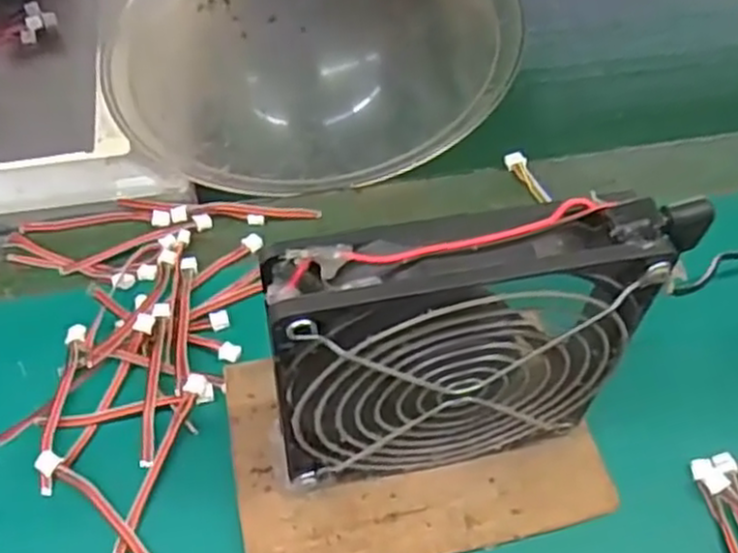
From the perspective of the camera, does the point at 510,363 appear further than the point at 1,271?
No

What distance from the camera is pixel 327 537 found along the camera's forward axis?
0.278m

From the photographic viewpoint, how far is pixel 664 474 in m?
0.300

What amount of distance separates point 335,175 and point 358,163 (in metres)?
0.014

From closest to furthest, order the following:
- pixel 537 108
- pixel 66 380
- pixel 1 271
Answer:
pixel 66 380, pixel 1 271, pixel 537 108

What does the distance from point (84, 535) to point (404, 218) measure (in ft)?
0.679

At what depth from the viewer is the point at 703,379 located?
32.4 cm

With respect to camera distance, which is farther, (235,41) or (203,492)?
(235,41)

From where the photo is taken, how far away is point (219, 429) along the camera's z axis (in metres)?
0.308

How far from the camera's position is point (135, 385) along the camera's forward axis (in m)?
0.321

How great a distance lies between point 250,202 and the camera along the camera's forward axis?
384mm

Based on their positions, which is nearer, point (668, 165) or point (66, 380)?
point (66, 380)

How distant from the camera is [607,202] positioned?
0.218 meters

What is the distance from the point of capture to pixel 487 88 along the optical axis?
13.43 inches

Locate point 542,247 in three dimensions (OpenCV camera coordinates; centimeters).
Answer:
(5.1, -0.8, 21.5)

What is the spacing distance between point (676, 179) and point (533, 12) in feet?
0.574

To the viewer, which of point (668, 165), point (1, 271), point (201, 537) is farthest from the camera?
point (668, 165)

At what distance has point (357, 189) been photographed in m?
0.395

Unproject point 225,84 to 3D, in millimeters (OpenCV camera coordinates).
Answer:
(-70, -94, 360)

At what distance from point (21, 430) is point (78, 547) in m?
0.059

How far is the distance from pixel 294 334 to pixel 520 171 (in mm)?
236

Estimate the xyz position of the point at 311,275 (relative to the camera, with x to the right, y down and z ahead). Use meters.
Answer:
(-0.016, 0.000, 0.210)
